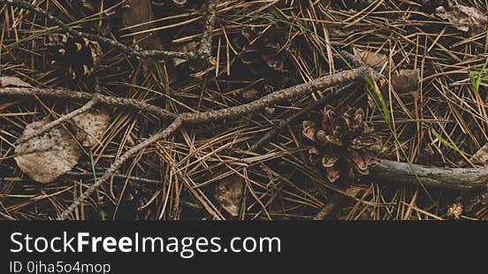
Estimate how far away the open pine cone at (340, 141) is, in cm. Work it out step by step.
Endpoints: (303, 139), (379, 139)
Actual size ≈ 4.3 cm
Apparent size = 379 - 303 = 76 px
Focal length ≈ 1410 px
Distance = focal length * actual size / apparent size = 1410 * 4.3 / 76 = 79.8 cm
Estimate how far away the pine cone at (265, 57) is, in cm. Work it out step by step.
Endpoints: (234, 70), (296, 70)
Actual size ≈ 3.6 cm
Apparent size = 296 - 234 = 62 px
Distance = focal length * actual size / apparent size = 1410 * 3.6 / 62 = 81.9 cm
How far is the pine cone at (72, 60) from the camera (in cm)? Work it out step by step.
Endpoints: (49, 56), (101, 56)
Actual size ≈ 3.0 cm
Apparent size = 101 - 49 = 52 px
Distance = focal length * actual size / apparent size = 1410 * 3.0 / 52 = 81.3 cm
